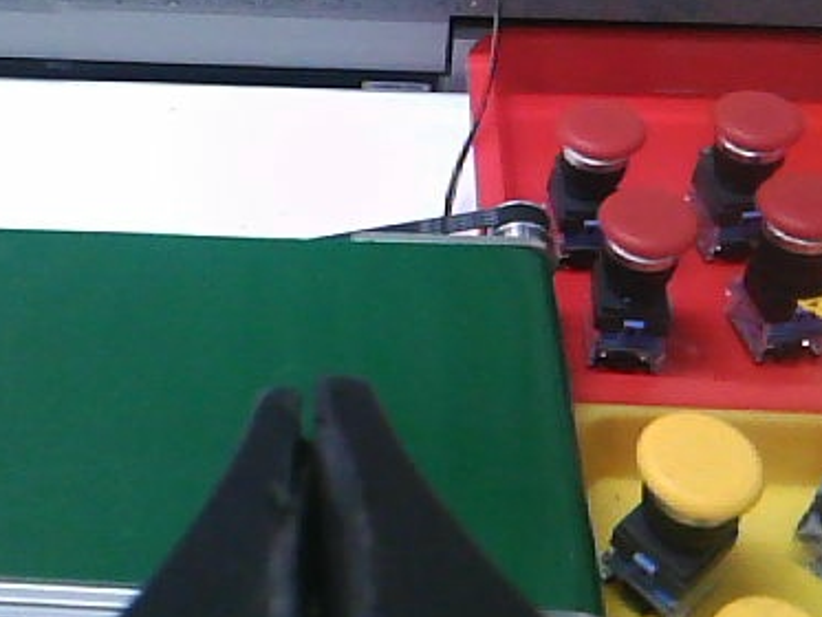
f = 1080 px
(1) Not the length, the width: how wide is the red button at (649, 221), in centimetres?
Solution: 3.5 cm
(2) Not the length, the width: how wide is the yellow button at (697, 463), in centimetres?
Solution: 3.7 cm
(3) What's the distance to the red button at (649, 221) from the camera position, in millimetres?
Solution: 417 mm
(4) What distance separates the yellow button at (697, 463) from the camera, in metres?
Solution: 0.336 m
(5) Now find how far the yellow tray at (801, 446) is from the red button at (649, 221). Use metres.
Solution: 0.099 m
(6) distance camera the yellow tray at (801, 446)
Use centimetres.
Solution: 40.7 cm
